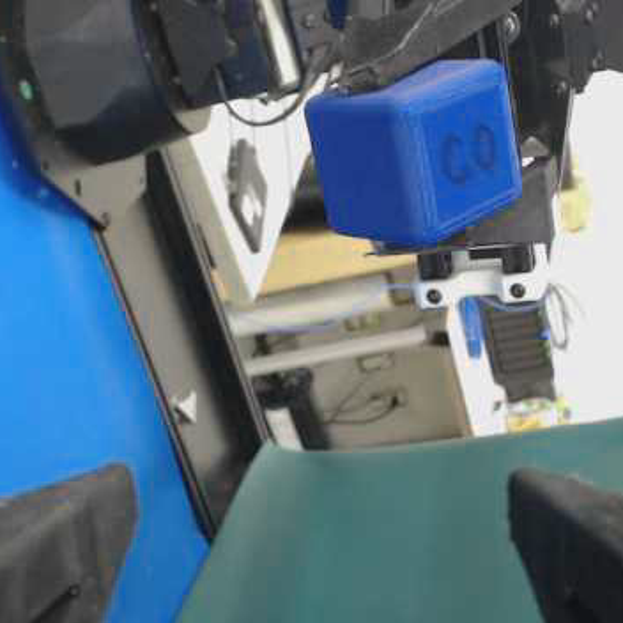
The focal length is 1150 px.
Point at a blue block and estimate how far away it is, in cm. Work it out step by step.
Pixel: (416, 158)
Endpoints: (321, 179), (514, 135)
Apparent span = √((514 - 321)² + (179 - 135)²) = 198 px
Physical span ≈ 5.4 cm
Depth = focal length · physical span / apparent span = 1150 · 5.4 / 198 = 31.4 cm
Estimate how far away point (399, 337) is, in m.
2.243
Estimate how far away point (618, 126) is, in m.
2.321
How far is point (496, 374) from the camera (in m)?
2.254
